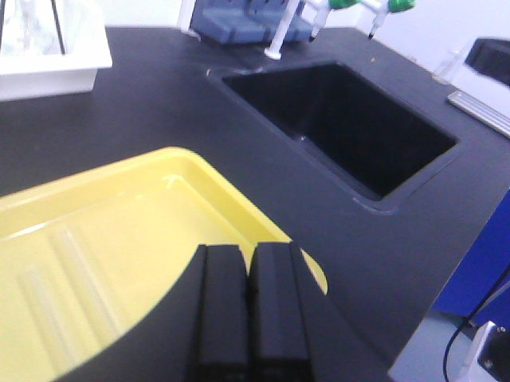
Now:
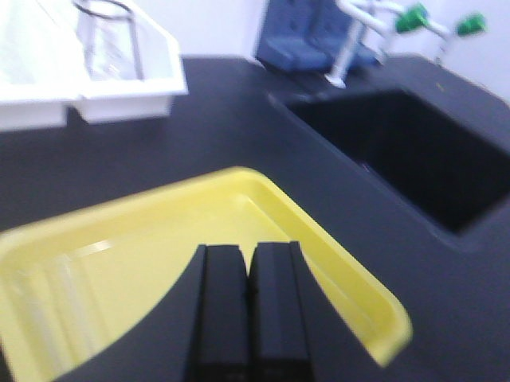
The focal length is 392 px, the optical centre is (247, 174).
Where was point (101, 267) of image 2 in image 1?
[19, 257]
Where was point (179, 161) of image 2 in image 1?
[107, 140]
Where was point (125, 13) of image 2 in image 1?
out of view
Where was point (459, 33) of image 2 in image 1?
[391, 8]
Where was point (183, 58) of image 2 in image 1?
[108, 27]
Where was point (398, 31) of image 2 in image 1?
[332, 6]
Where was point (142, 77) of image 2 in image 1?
[63, 51]
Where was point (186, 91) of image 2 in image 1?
[111, 65]
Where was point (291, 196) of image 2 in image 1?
[225, 173]
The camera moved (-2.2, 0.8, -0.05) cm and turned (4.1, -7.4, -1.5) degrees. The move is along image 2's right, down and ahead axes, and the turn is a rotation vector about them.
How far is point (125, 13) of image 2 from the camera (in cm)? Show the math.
Match in image 1: out of view, so can't triangulate
Depth by eye: about 59.2 cm
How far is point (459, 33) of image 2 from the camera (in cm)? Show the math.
Match in image 1: (391, 8)
Lens distortion: small
With the camera's turn undone = (391, 8) rotated by (-4.1, 7.4, 1.5) degrees = (451, 36)
Shift in x = 451 - 459 = -8 px, too small to triangulate
Depth by eye: about 84.9 cm
